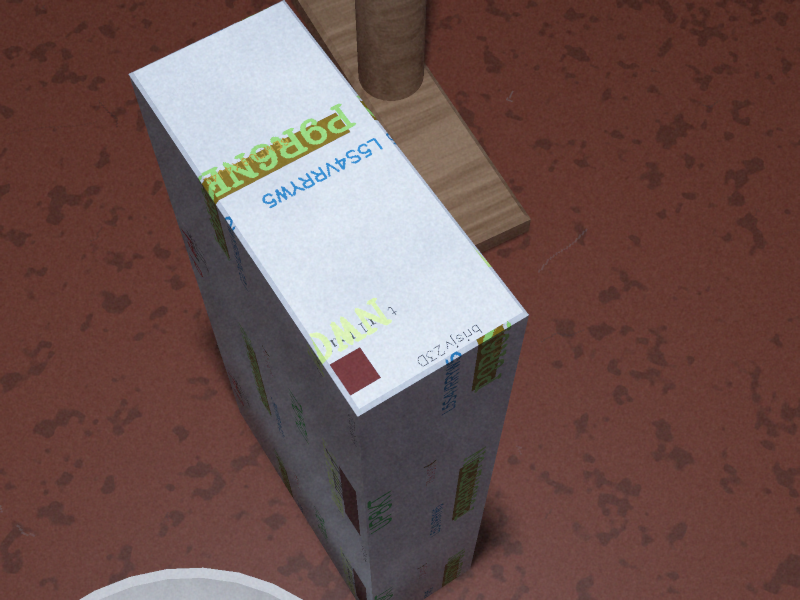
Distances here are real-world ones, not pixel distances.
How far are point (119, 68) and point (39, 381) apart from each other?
0.136m

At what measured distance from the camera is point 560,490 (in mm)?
371

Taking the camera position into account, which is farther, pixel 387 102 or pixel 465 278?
pixel 387 102

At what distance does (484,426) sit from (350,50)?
23.9 centimetres

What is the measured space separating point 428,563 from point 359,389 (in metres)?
0.138

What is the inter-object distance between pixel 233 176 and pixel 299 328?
0.034 metres

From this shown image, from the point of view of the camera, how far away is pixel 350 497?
0.812 feet

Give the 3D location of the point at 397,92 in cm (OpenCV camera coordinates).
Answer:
(-0.1, -7.8, 42.5)

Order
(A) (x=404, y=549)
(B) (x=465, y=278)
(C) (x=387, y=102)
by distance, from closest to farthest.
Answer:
(B) (x=465, y=278) < (A) (x=404, y=549) < (C) (x=387, y=102)

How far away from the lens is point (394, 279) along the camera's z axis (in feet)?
0.660

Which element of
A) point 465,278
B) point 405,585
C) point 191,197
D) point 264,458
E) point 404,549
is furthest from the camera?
point 264,458

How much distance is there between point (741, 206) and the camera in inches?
16.61

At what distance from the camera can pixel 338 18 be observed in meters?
0.448

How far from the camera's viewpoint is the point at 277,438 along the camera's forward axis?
0.319 metres

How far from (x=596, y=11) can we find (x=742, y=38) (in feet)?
0.196

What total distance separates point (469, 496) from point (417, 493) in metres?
0.034

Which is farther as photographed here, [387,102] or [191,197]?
[387,102]

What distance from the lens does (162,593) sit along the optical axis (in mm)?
335

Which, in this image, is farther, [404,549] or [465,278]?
[404,549]

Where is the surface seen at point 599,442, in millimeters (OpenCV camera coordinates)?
(67, 48, 379)

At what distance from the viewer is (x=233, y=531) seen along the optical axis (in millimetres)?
365

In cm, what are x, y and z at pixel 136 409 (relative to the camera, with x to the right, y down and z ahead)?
(-8.9, 3.7, 38.4)

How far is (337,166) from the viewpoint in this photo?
0.212 m
